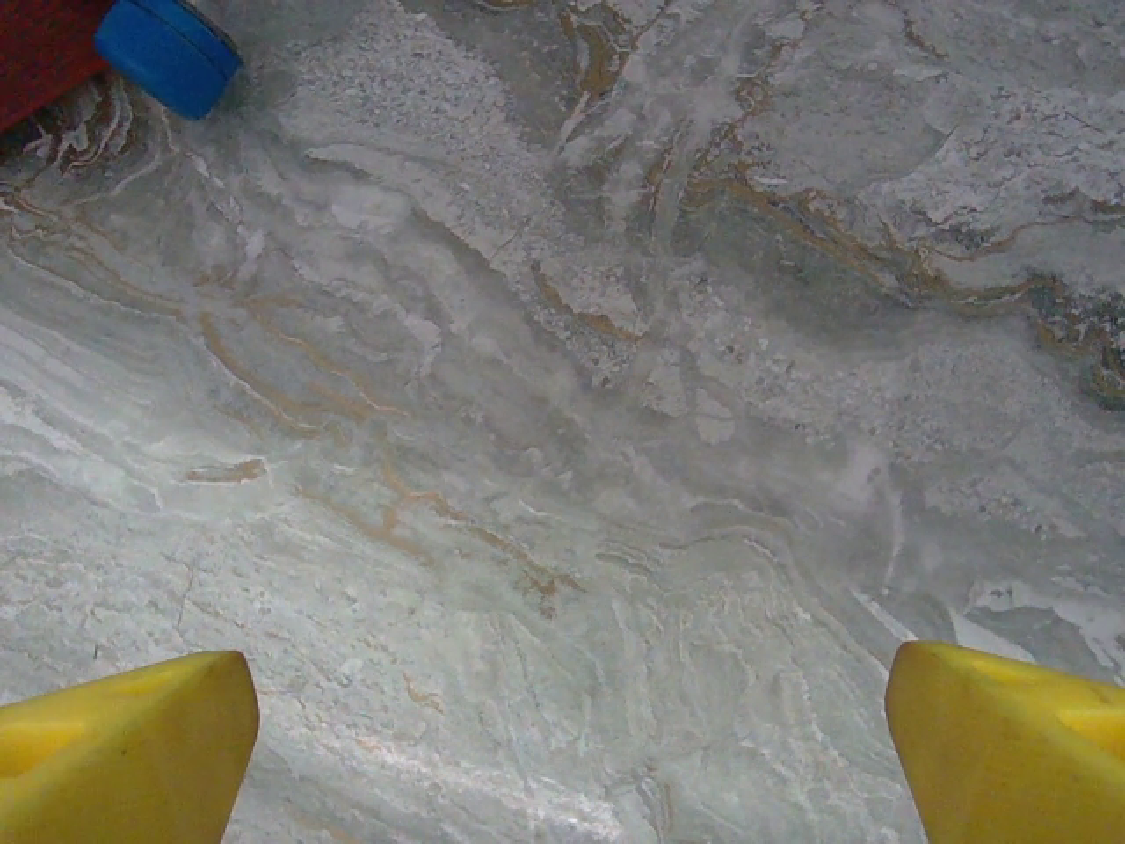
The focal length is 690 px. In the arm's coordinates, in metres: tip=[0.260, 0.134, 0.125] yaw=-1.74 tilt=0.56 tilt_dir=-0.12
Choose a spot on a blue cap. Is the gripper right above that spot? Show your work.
Blue cap: pixel (166, 48)
Spot straight below the gripper: (583, 586)
Error right in the image ≈ -0.112 m
Error up in the image ≈ 0.152 m
Image right, in the arm's axes = (cos(yaw), sin(yaw)) = (cos(-1.74), sin(-1.74)) = (-0.168, -0.986)
Image up, in the arm's axes = (-sin(yaw), cos(yaw)) = (0.986, -0.168)
Move = error right · image right + error up · image up = -0.112 · (-0.168, -0.986) + 0.152 · (0.986, -0.168) = (0.169, 0.085) m
Target = tip + move = (0.260, 0.134) + (0.169, 0.085) = (0.429, 0.219) m
Length of the move = √(0.169² + 0.085²) = 0.189 m
Lined up (within 0.02 m)? 0.189 ≥ 0.02, so no
